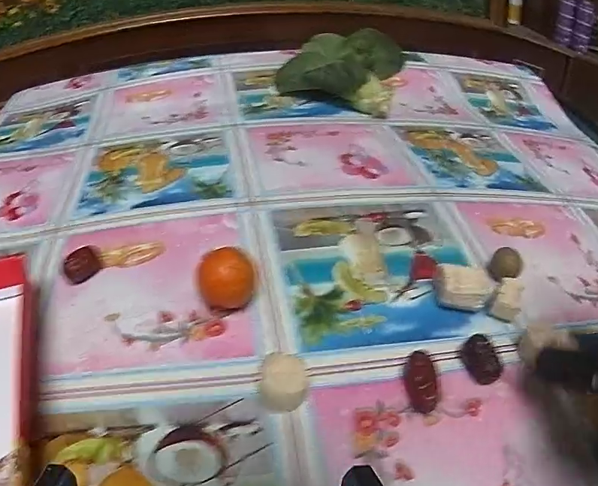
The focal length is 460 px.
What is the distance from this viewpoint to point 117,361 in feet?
0.726

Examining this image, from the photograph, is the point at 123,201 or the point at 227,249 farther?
the point at 123,201

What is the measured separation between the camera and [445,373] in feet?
0.743

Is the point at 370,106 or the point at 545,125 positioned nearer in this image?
the point at 370,106

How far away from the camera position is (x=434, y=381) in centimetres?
20.8

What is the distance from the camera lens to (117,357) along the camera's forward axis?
224 millimetres

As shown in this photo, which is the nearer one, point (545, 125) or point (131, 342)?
point (131, 342)

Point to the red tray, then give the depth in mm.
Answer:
(22,322), 199 mm

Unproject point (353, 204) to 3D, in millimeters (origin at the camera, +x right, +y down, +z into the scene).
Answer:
(40, -29, 341)

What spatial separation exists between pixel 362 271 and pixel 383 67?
32.0cm

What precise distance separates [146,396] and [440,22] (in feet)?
4.750

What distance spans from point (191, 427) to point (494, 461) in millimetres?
145

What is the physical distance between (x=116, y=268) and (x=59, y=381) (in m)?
0.090

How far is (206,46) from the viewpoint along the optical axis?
1219mm

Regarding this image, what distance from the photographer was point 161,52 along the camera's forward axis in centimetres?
120.0

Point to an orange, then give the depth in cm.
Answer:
(225,276), 23.8 cm

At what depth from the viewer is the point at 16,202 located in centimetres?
34.6

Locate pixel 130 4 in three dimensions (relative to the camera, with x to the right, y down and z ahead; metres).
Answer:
(-0.434, -0.716, 1.156)

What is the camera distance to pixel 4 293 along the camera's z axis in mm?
239
